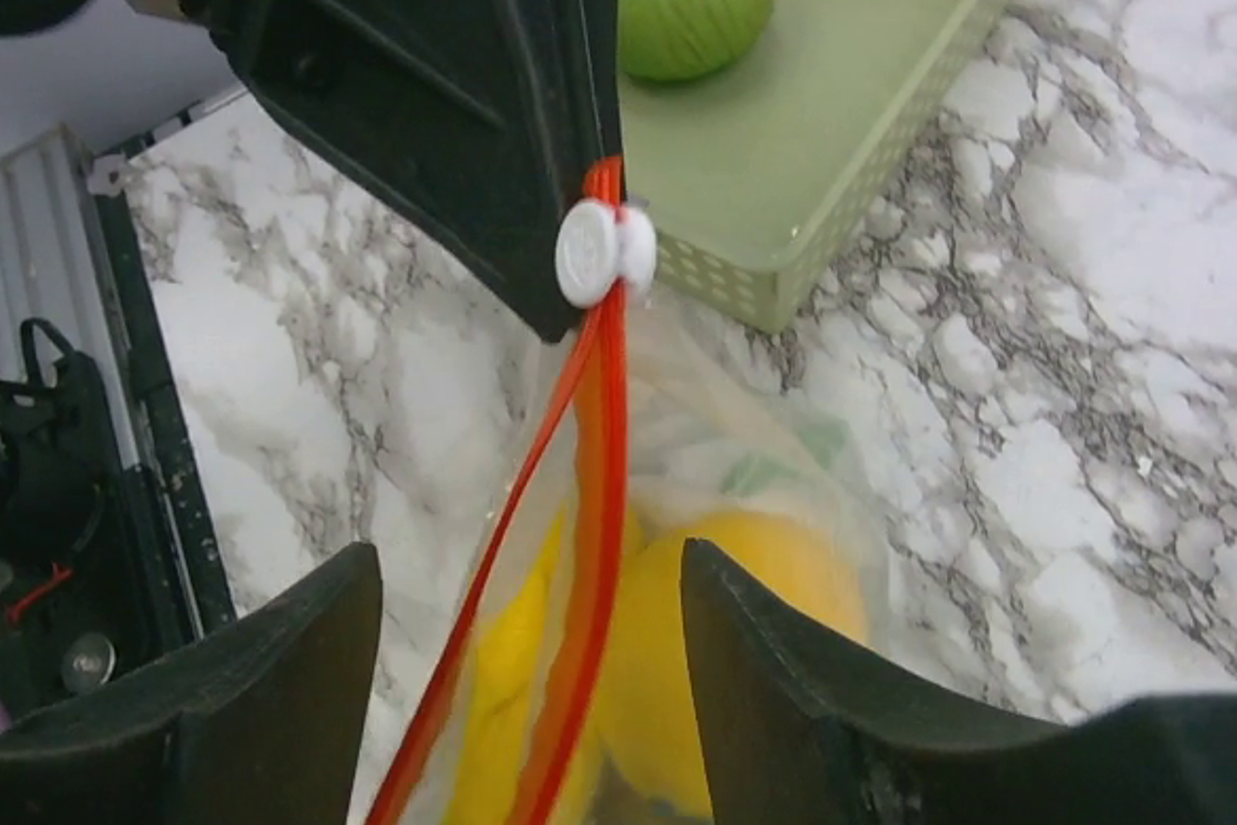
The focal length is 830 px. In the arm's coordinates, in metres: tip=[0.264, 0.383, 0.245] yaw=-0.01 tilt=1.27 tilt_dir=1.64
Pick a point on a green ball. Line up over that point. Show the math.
Green ball: at (694, 9)
Going straight down, the gripper lands at: (673, 691)
Offset right in the picture ≈ 0.036 m
Offset up in the picture ≈ 0.303 m
Picture right, in the arm's axes = (cos(yaw), sin(yaw)) = (cos(-0.01), sin(-0.01)) = (1.000, -0.010)
Picture up, in the arm's axes = (-sin(yaw), cos(yaw)) = (0.010, 1.000)
Move = offset right × picture right + offset up × picture up = 0.036 × (1.000, -0.010) + 0.303 × (0.010, 1.000) = (0.039, 0.303) m
Goal = tip + move = (0.264, 0.383) + (0.039, 0.303) = (0.303, 0.686) m
Length of the move = √(0.039² + 0.303²) = 0.305 m
Lined up before the move (within 0.02 m)? 0.305 ≥ 0.02, so no
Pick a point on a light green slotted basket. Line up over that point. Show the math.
Light green slotted basket: at (760, 163)
Going straight down, the gripper lands at: (673, 691)
Offset right in the picture ≈ 0.060 m
Offset up in the picture ≈ 0.260 m
Picture right, in the arm's axes = (cos(yaw), sin(yaw)) = (cos(-0.01), sin(-0.01)) = (1.000, -0.010)
Picture up, in the arm's axes = (-sin(yaw), cos(yaw)) = (0.010, 1.000)
Move = offset right × picture right + offset up × picture up = 0.060 × (1.000, -0.010) + 0.260 × (0.010, 1.000) = (0.063, 0.259) m
Goal = tip + move = (0.264, 0.383) + (0.063, 0.259) = (0.327, 0.642) m
Length of the move = √(0.063² + 0.259²) = 0.267 m
Lined up before the move (within 0.02 m)? 0.267 ≥ 0.02, so no
